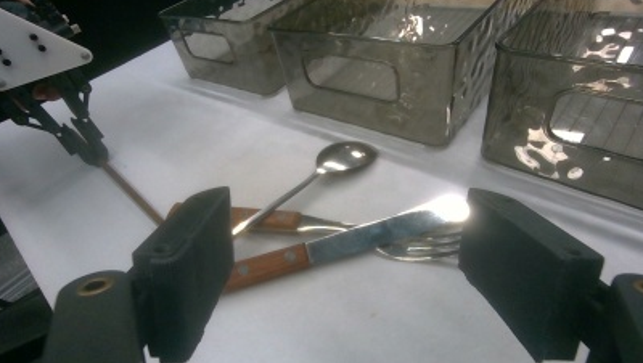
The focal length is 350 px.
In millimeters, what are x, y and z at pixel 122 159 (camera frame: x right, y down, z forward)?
(-185, -20, 321)

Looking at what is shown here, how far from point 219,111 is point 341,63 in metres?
0.154

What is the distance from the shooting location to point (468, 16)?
1.320 feet

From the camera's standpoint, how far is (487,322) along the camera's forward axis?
161 millimetres

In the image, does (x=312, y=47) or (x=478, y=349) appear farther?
(x=312, y=47)

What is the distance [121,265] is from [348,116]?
7.78 inches

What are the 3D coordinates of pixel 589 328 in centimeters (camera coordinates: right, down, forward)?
(5.1, 2.8, 6.7)

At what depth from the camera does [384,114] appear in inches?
10.20

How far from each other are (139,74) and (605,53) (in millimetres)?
517

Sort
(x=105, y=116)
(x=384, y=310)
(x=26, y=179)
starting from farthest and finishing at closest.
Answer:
(x=105, y=116)
(x=26, y=179)
(x=384, y=310)

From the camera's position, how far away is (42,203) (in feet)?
0.965

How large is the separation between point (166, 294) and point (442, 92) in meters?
0.203

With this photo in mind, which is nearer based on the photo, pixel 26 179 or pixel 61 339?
pixel 61 339

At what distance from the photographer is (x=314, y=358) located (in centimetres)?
16.3

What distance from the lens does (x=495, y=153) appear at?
22.4cm

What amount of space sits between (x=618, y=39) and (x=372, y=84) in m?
0.237

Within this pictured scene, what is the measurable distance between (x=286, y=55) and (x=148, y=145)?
0.529 feet

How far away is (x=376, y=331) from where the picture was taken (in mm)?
167

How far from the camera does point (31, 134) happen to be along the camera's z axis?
394mm

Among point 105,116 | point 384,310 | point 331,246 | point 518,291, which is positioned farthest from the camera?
point 105,116

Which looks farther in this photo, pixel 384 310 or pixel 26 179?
pixel 26 179

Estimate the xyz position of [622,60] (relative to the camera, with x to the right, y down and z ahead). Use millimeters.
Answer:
(247, -99, 290)

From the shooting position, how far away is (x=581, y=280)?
67 mm
